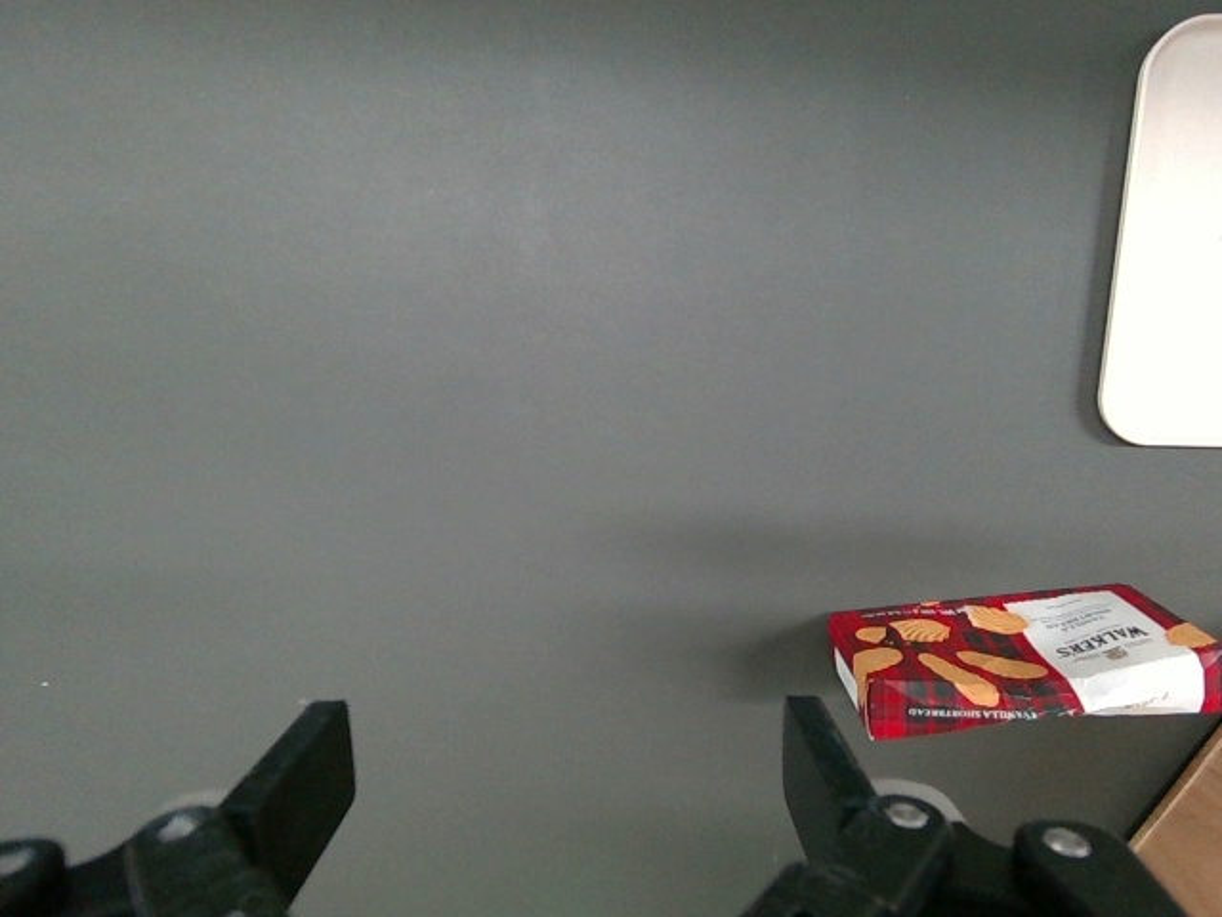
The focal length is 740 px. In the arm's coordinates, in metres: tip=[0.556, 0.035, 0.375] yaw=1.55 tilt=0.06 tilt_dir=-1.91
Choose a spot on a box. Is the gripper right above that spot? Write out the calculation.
Box: at (1024, 660)
Going straight down, the gripper lands at: (628, 465)
Gap right in the picture ≈ 0.254 m
Gap up in the picture ≈ -0.117 m
Picture right, in the arm's axes = (cos(yaw), sin(yaw)) = (cos(1.55), sin(1.55)) = (0.021, 1.000)
Picture up, in the arm's axes = (-sin(yaw), cos(yaw)) = (-1.000, 0.021)
Move = gap right × picture right + gap up × picture up = 0.254 × (0.021, 1.000) + (-0.117) × (-1.000, 0.021) = (0.122, 0.252) m
Target = tip + move = (0.556, 0.035) + (0.122, 0.252) = (0.678, 0.287) m
Distance to move = √(0.122² + 0.252²) = 0.280 m
Lined up (within 0.02 m)? 0.280 ≥ 0.02, so no
